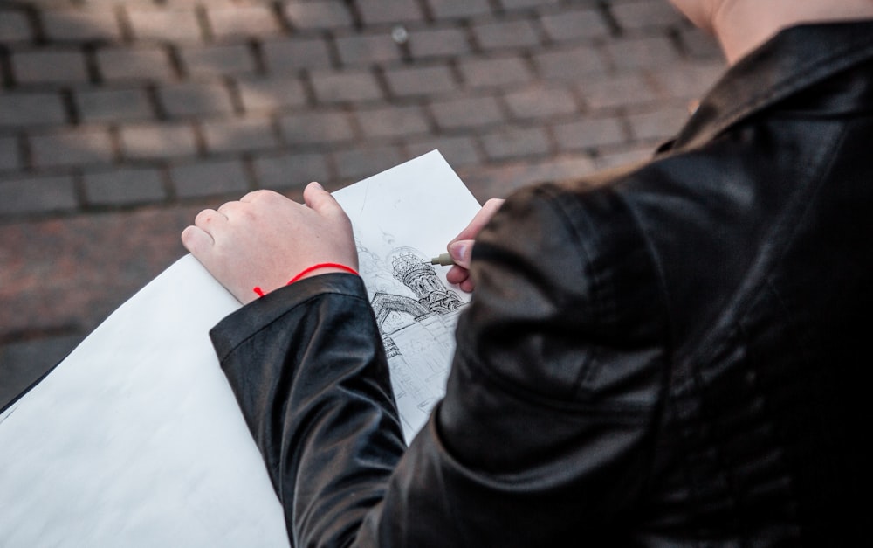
### Work out how long the paving brick near (72, 148) is. Give it in feet. Digits only.
0.6

